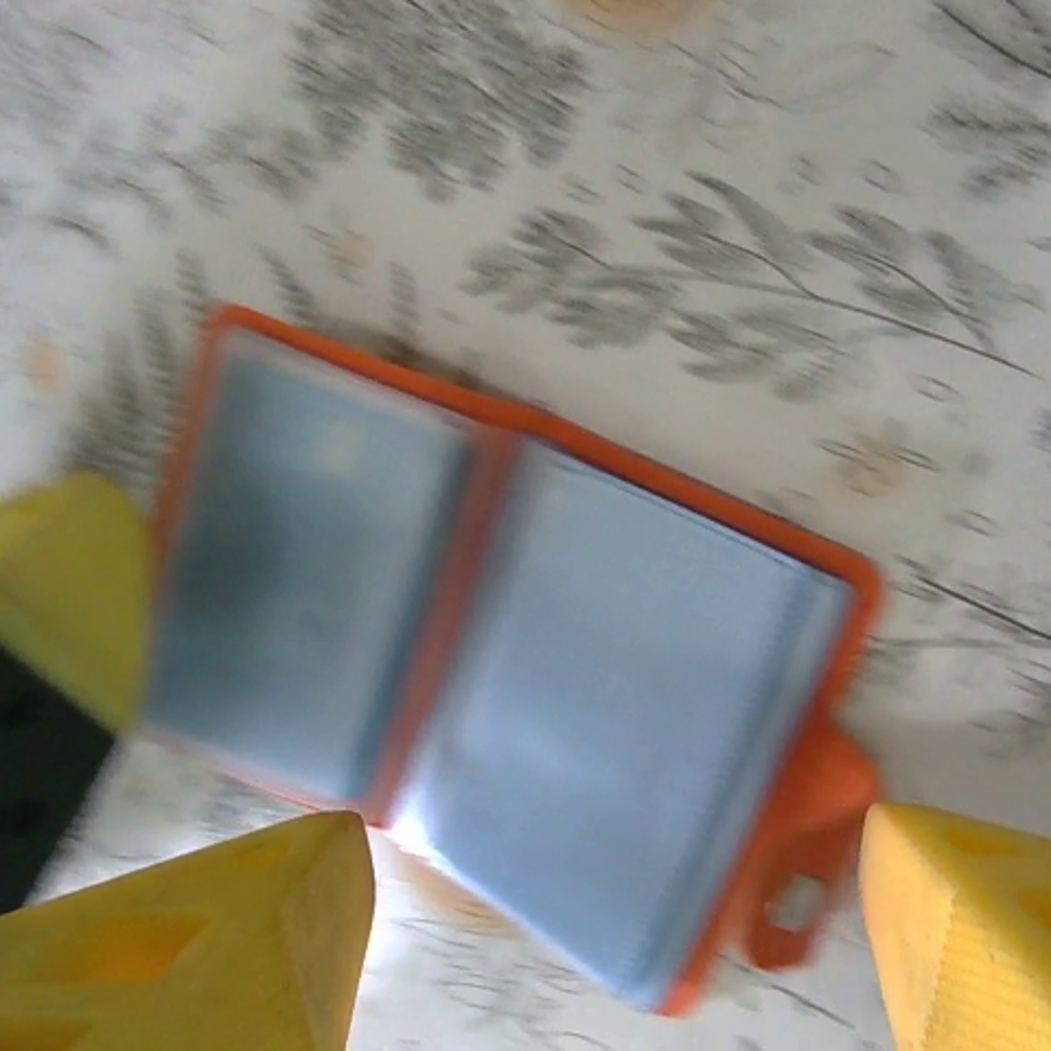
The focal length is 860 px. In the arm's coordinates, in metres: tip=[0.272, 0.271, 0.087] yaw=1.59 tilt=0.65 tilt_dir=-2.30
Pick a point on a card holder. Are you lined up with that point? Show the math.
Card holder: pixel (452, 618)
Spot straight below the gripper: (794, 716)
Gap right in the picture ≈ -0.072 m
Gap up in the picture ≈ 0.015 m
Picture right, in the arm's axes = (cos(yaw), sin(yaw)) = (cos(1.59), sin(1.59)) = (-0.019, 1.000)
Picture up, in the arm's axes = (-sin(yaw), cos(yaw)) = (-1.000, -0.019)
Move = gap right · picture right + gap up · picture up = -0.072 · (-0.019, 1.000) + 0.015 · (-1.000, -0.019) = (-0.014, -0.072) m
New position = tip + move = (0.272, 0.271) + (-0.014, -0.072) = (0.258, 0.199) m
Length of the move = √((-0.014)² + (-0.072)²) = 0.073 m
Lined up (within 0.02 m)? 0.073 ≥ 0.02, so no
